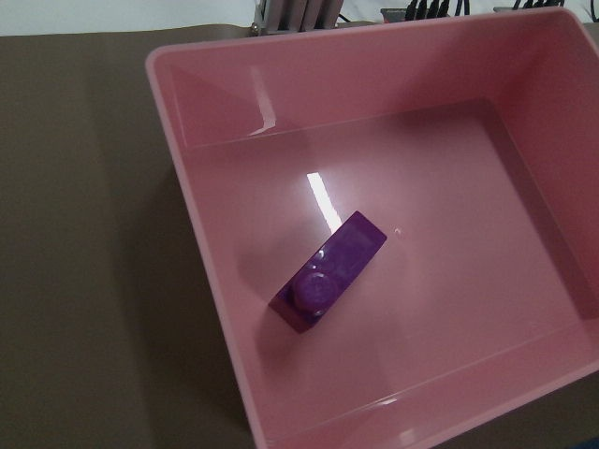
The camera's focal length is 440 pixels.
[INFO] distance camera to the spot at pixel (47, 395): 26.4 cm
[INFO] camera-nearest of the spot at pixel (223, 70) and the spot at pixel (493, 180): The spot at pixel (223, 70)
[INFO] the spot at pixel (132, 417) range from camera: 26.9 cm
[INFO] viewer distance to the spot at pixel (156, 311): 29.3 cm
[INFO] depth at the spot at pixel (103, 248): 30.1 cm
